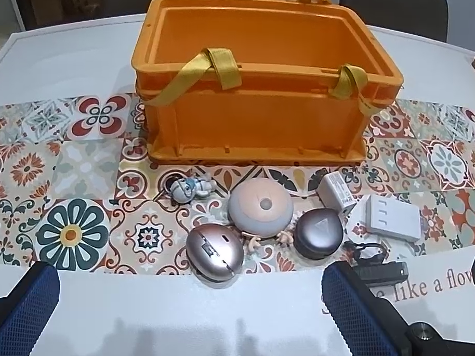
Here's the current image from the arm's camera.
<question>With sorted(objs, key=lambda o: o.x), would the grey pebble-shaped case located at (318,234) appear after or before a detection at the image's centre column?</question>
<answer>after</answer>
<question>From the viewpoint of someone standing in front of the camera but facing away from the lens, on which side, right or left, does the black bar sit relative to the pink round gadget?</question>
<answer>right</answer>
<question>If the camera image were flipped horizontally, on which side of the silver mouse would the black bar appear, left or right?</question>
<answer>left</answer>
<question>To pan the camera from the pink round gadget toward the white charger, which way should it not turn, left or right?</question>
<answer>left</answer>
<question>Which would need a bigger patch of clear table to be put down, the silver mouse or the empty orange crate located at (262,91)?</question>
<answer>the empty orange crate</answer>
